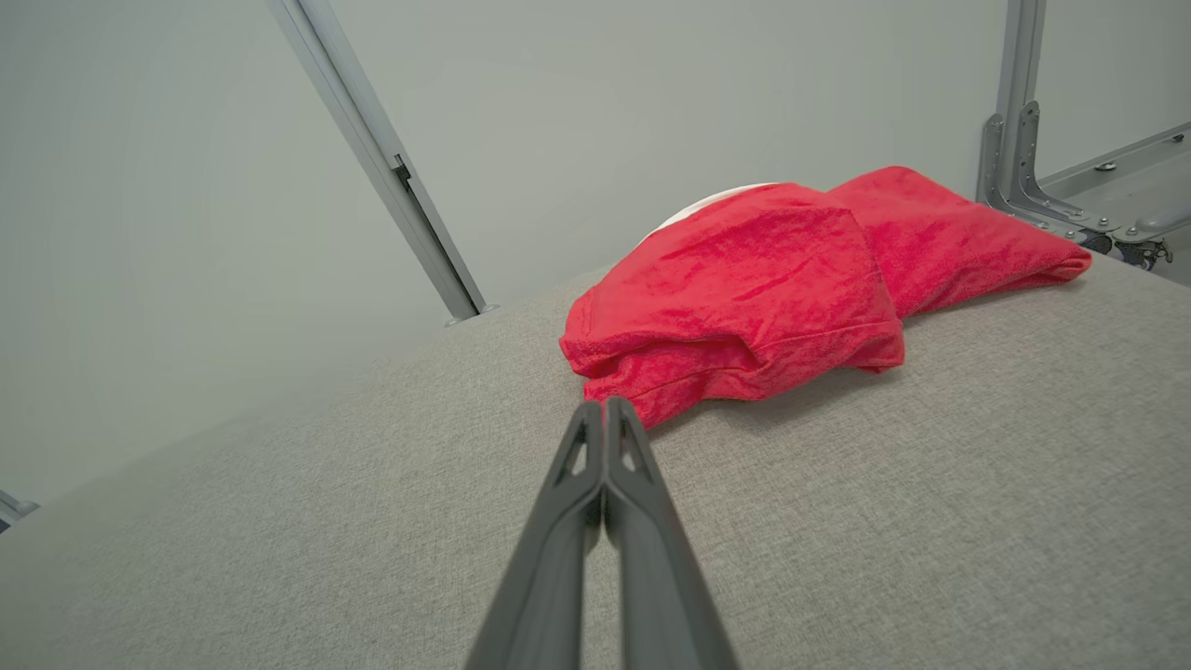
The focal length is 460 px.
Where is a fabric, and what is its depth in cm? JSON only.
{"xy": [763, 296], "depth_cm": 22.2}
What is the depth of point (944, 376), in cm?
21.7
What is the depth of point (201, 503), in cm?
32.6
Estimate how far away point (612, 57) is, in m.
0.646
